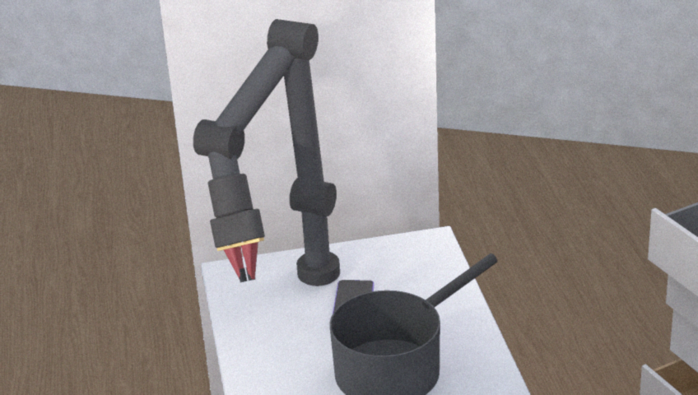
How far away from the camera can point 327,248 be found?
2.825 metres

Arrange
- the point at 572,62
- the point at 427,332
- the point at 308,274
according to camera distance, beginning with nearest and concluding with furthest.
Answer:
the point at 427,332
the point at 308,274
the point at 572,62

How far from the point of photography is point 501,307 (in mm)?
4304

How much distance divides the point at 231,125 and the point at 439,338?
0.538 m

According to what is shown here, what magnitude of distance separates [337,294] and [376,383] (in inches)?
13.81

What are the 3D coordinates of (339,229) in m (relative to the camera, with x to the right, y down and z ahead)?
(-0.021, 0.071, 3.130)

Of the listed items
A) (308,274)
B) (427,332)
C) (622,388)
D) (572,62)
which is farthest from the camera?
(572,62)

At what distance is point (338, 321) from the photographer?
259.0 cm

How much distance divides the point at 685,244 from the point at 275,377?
112.0 cm

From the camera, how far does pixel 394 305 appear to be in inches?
103.62

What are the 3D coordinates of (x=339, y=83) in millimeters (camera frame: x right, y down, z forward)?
(-20, -239, 2944)

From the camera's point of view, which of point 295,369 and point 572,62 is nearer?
point 295,369

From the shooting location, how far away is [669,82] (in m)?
4.927

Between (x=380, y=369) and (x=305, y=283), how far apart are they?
423mm

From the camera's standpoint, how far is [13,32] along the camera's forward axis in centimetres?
563.9

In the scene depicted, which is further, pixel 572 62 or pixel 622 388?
pixel 572 62

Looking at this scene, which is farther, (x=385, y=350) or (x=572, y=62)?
(x=572, y=62)

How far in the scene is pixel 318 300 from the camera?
280.0 centimetres

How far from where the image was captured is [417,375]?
249.6cm

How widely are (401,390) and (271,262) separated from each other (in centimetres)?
53.8

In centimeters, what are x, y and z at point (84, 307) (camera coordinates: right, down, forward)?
(-83.1, 34.5, 441.7)

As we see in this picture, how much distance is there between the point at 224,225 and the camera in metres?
2.564

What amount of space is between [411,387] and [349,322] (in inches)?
7.63
